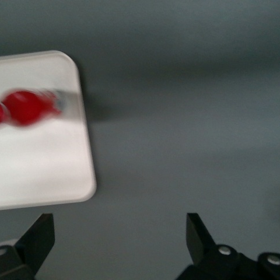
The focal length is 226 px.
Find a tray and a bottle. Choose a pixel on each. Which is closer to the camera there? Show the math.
Tray: pixel (11, 169), depth ≈ 41.1 cm
Bottle: pixel (17, 108), depth ≈ 26.2 cm
Compare the depths: 26.2 < 41.1
Closer to the camera: bottle
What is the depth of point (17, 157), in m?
0.407
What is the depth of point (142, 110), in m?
0.394
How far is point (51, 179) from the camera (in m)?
0.415
